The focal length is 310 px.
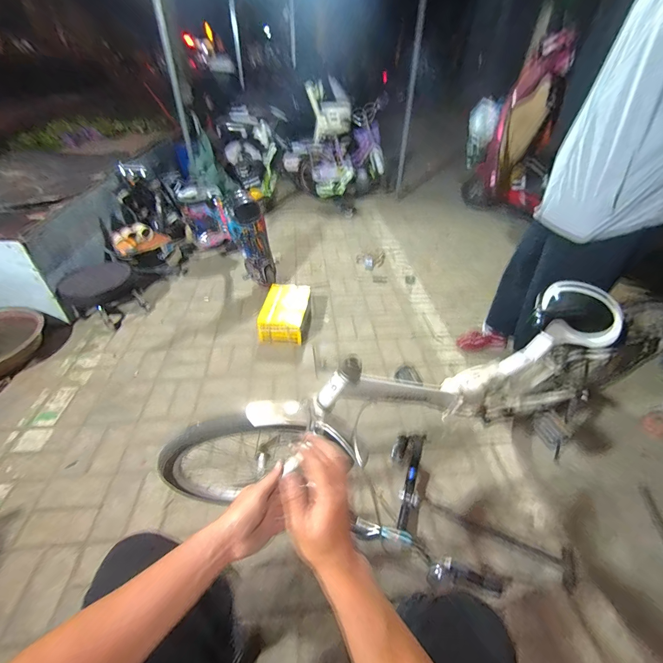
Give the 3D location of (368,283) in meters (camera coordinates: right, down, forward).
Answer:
(0.221, -0.281, 1.839)

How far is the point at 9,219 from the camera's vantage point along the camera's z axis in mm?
1412

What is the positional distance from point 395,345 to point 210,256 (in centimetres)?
132.1

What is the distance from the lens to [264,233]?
1631mm

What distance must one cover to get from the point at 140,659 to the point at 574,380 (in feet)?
3.744

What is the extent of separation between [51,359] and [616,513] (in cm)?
217.4

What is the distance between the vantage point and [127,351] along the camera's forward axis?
54.46 inches

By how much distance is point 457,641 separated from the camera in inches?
14.62

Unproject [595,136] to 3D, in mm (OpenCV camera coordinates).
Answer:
(685, -504, 807)

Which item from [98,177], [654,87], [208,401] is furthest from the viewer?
[98,177]

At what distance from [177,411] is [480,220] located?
2.575 m

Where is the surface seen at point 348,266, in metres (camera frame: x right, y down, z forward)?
(0.104, -0.413, 1.971)

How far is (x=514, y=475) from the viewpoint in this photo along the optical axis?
103.8 centimetres

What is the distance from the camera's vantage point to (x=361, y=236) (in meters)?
2.289

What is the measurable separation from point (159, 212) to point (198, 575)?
6.831 feet

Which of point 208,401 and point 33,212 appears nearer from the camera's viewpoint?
point 208,401

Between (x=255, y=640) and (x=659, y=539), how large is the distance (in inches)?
44.00

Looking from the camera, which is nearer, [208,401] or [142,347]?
[208,401]

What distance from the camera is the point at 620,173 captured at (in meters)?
0.782

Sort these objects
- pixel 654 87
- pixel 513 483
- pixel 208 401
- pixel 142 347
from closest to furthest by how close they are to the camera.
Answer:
pixel 654 87 < pixel 513 483 < pixel 208 401 < pixel 142 347

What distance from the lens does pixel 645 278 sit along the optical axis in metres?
1.930

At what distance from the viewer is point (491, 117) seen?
7.072 ft

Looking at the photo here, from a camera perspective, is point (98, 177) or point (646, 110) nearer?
point (646, 110)
